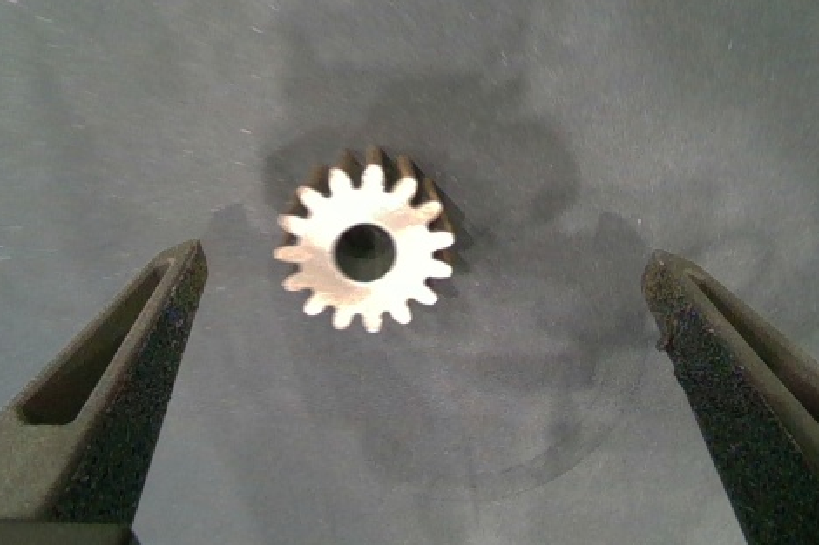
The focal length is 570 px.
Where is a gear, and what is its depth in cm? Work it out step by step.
Pixel: (365, 208)
Endpoints: (340, 167), (383, 313)
Size in pixels = √((383 - 340)² + (313 - 167)²) = 152 px
Physical size ≈ 3.7 cm
Depth = focal length · physical size / size in pixels = 570 · 3.7 / 152 = 13.9 cm
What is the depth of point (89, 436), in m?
0.074
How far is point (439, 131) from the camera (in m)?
0.145
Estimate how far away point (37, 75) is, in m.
0.138
